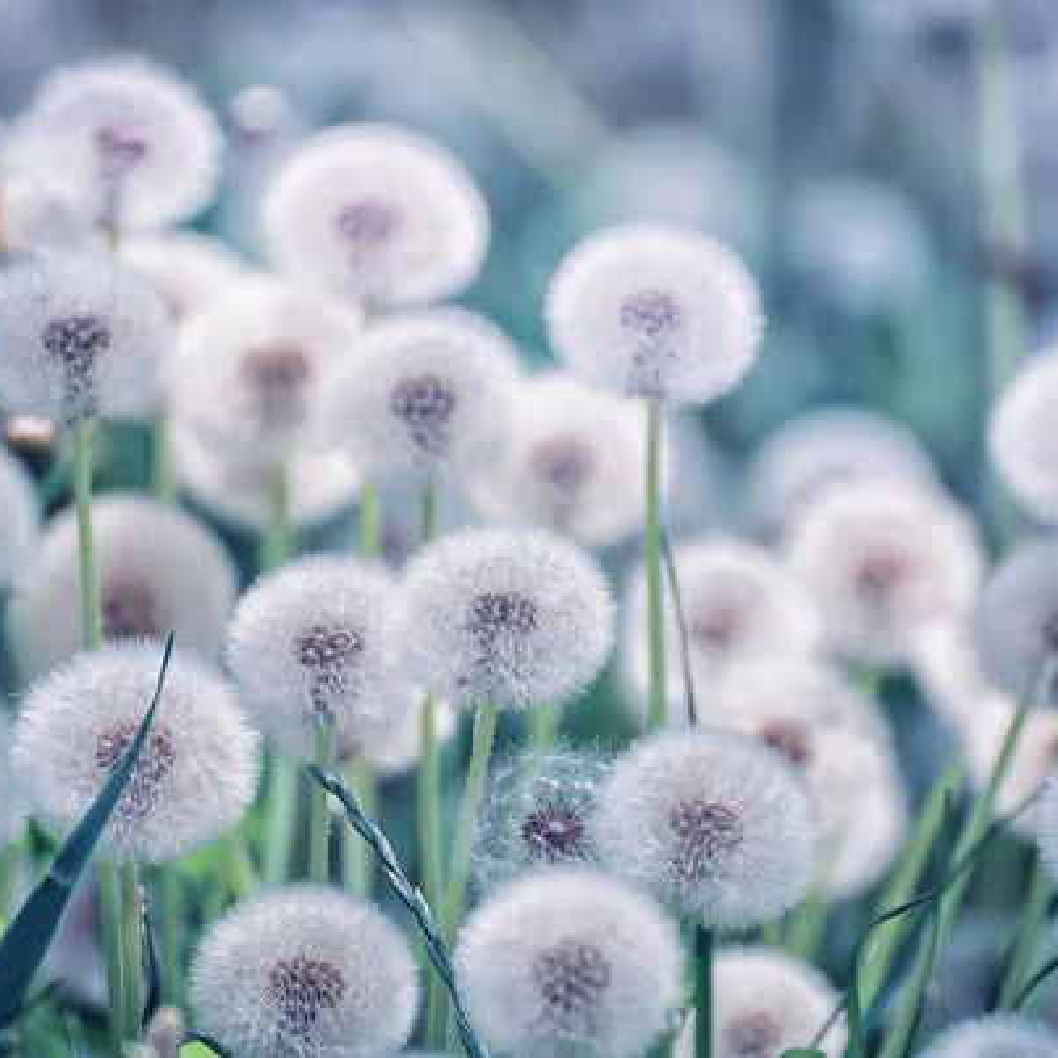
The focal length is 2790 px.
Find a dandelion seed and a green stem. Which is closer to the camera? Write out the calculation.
Dandelion seed: pixel (169, 760), depth ≈ 49.8 cm
Green stem: pixel (655, 573), depth ≈ 57.2 cm
Compare the depths: 49.8 < 57.2
Closer: dandelion seed
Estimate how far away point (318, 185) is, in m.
0.63
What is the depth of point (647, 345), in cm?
56.9
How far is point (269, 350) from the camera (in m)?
0.62
